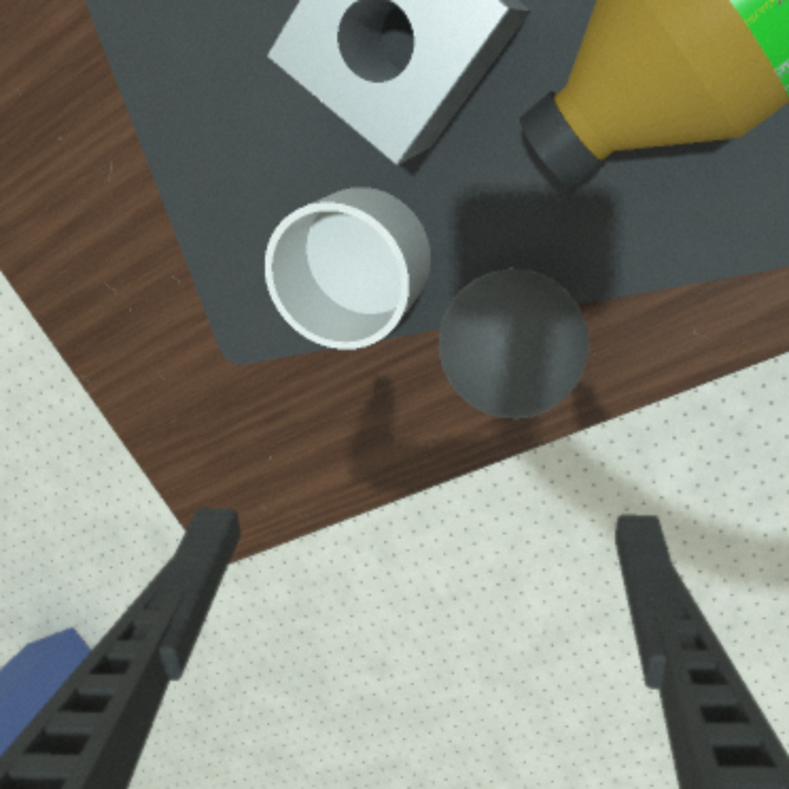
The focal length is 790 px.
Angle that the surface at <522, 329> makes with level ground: 35 degrees
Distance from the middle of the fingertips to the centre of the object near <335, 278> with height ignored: 75 millimeters
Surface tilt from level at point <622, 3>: 52 degrees
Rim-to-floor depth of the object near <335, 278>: 32 millimeters
